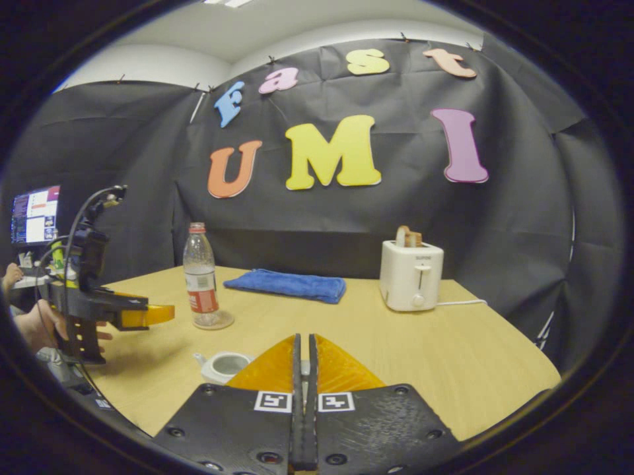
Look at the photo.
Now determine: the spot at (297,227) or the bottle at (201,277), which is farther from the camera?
the spot at (297,227)
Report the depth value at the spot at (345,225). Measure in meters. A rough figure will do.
0.70 meters
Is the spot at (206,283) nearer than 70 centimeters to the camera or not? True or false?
true
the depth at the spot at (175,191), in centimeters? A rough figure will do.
99 centimeters
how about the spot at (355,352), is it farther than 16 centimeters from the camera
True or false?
true
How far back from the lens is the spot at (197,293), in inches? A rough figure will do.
13 inches
